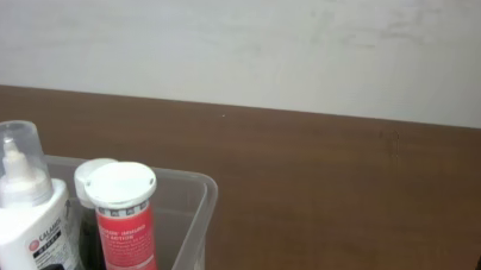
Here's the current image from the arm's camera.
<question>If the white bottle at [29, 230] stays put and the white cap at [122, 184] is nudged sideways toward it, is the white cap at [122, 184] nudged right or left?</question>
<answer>Left</answer>
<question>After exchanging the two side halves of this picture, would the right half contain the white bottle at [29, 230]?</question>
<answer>Yes</answer>
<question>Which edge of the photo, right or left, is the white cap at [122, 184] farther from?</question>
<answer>Right</answer>
